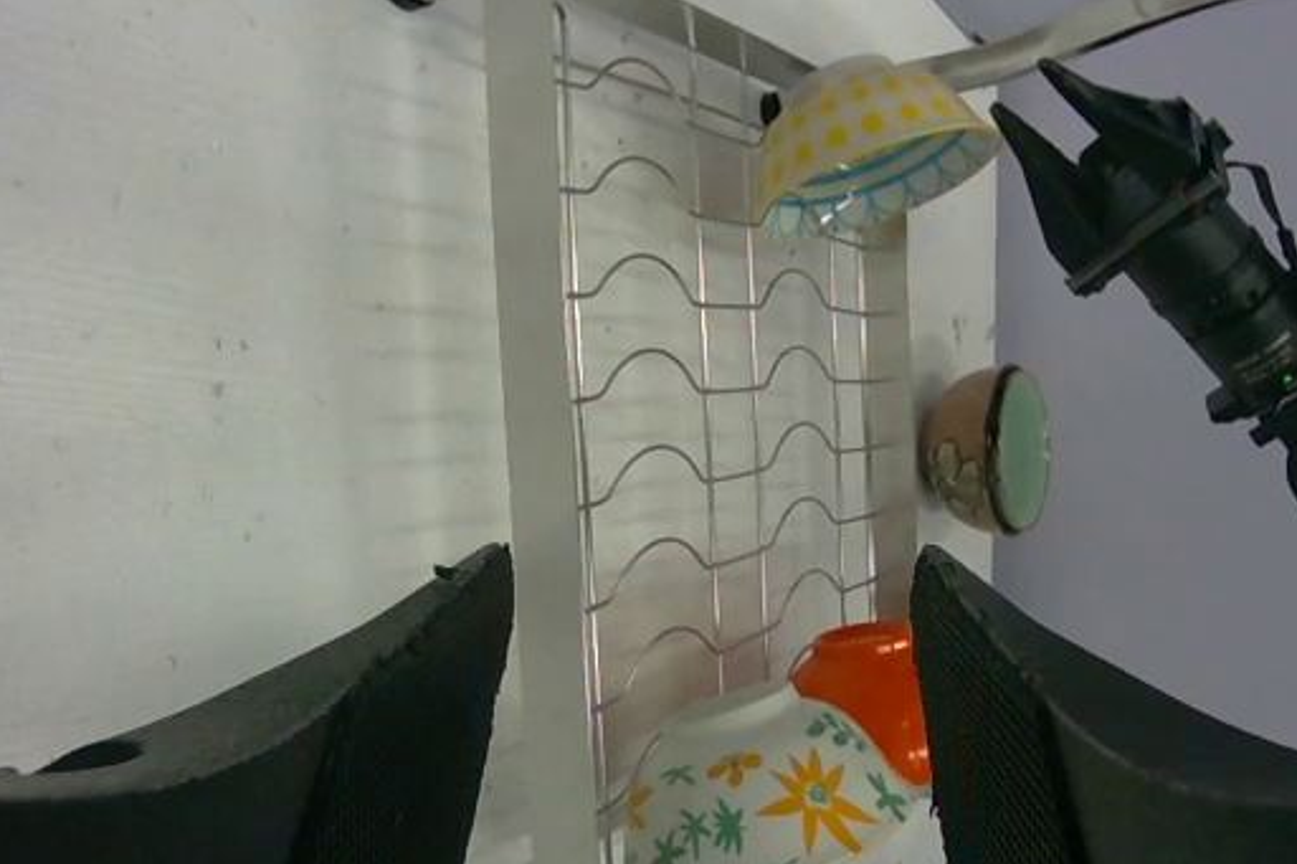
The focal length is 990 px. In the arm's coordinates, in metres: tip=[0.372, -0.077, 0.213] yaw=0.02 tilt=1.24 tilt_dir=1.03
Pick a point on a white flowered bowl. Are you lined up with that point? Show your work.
White flowered bowl: pixel (758, 789)
Where the gripper would land if lowered vertically: (63, 576)
Offset right in the picture ≈ 0.173 m
Offset up in the picture ≈ -0.075 m
Picture right, in the arm's axes = (cos(yaw), sin(yaw)) = (cos(0.02), sin(0.02)) = (1.000, 0.020)
Picture up, in the arm's axes = (-sin(yaw), cos(yaw)) = (-0.020, 1.000)
Move = offset right × picture right + offset up × picture up = 0.173 × (1.000, 0.020) + (-0.075) × (-0.020, 1.000) = (0.174, -0.072) m
Target = tip + move = (0.372, -0.077) + (0.174, -0.072) = (0.546, -0.149) m
Length of the move = √(0.174² + (-0.072)²) = 0.188 m
Lined up (within 0.02 m)? 0.188 ≥ 0.02, so no
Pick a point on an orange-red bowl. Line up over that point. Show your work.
Orange-red bowl: pixel (860, 667)
Where the gripper would land if lowered vertically: (63, 576)
Offset right in the picture ≈ 0.310 m
Offset up in the picture ≈ -0.051 m
Picture right, in the arm's axes = (cos(yaw), sin(yaw)) = (cos(0.02), sin(0.02)) = (1.000, 0.020)
Picture up, in the arm's axes = (-sin(yaw), cos(yaw)) = (-0.020, 1.000)
Move = offset right × picture right + offset up × picture up = 0.310 × (1.000, 0.020) + (-0.051) × (-0.020, 1.000) = (0.311, -0.045) m
Target = tip + move = (0.372, -0.077) + (0.311, -0.045) = (0.683, -0.122) m
Length of the move = √(0.311² + (-0.045)²) = 0.314 m
Lined up before moving (within 0.02 m)? 0.314 ≥ 0.02, so no
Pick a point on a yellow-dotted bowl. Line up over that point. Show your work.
Yellow-dotted bowl: pixel (872, 138)
Where the gripper would land if lowered vertically: (63, 576)
Offset right in the picture ≈ 0.258 m
Offset up in the picture ≈ 0.185 m
Picture right, in the arm's axes = (cos(yaw), sin(yaw)) = (cos(0.02), sin(0.02)) = (1.000, 0.020)
Picture up, in the arm's axes = (-sin(yaw), cos(yaw)) = (-0.020, 1.000)
Move = offset right × picture right + offset up × picture up = 0.258 × (1.000, 0.020) + 0.185 × (-0.020, 1.000) = (0.254, 0.190) m
Target = tip + move = (0.372, -0.077) + (0.254, 0.190) = (0.626, 0.113) m
Length of the move = √(0.254² + 0.190²) = 0.317 m
Lined up before moving (within 0.02 m)? 0.317 ≥ 0.02, so no
